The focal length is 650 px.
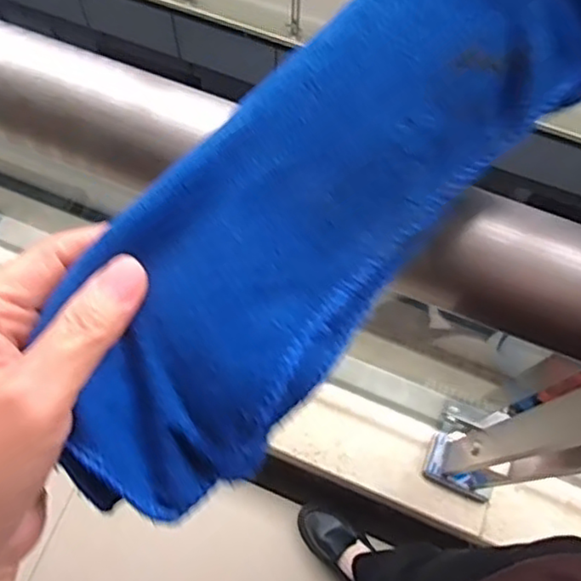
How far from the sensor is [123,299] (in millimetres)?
224

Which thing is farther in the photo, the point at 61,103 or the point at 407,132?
the point at 61,103

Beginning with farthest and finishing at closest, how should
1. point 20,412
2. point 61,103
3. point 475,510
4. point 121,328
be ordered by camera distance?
1. point 475,510
2. point 61,103
3. point 121,328
4. point 20,412

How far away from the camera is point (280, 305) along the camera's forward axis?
0.234 meters

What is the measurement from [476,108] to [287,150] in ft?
0.243

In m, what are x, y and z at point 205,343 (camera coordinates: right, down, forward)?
(-0.030, 0.018, 0.226)

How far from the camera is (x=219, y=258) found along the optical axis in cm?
22.8

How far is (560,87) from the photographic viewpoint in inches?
9.66

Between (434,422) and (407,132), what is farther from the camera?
(434,422)

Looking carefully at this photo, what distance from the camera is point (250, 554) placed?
125.0cm

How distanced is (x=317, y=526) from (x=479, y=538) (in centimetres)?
28.4

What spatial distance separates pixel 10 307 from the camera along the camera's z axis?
22.5 cm

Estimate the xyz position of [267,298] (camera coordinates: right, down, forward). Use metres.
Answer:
(-0.008, 0.003, 0.232)

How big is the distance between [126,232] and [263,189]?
0.051 metres

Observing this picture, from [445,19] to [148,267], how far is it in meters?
0.141

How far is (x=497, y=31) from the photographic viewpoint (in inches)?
9.22

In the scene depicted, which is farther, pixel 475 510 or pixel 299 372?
pixel 475 510

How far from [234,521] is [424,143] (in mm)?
1148

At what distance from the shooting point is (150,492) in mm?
233

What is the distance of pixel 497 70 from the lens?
238 millimetres

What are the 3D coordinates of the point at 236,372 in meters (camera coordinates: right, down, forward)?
(-0.019, 0.028, 0.228)

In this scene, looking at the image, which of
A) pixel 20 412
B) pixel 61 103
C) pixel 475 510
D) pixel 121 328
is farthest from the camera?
pixel 475 510

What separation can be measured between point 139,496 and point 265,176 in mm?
120
